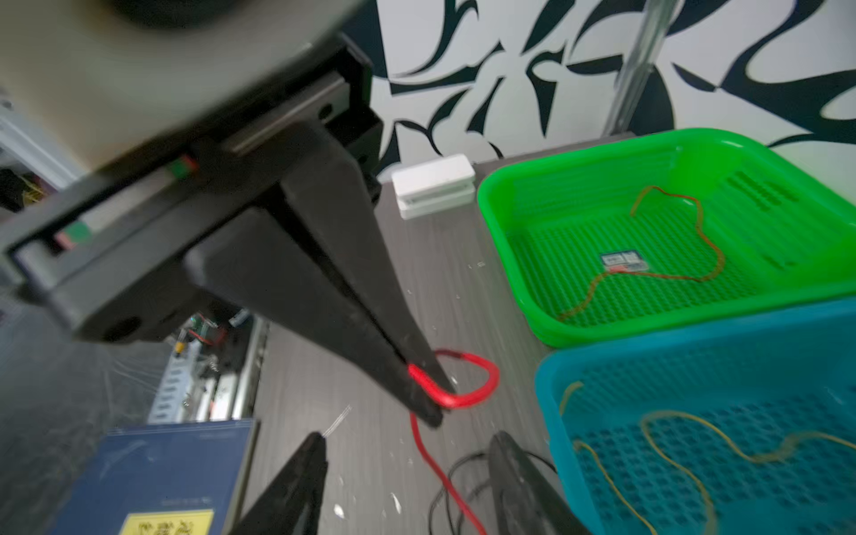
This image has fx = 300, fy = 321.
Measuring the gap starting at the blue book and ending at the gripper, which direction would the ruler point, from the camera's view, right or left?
right
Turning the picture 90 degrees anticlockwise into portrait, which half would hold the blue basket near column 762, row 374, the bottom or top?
top
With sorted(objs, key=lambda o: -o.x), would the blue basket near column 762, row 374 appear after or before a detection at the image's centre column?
before
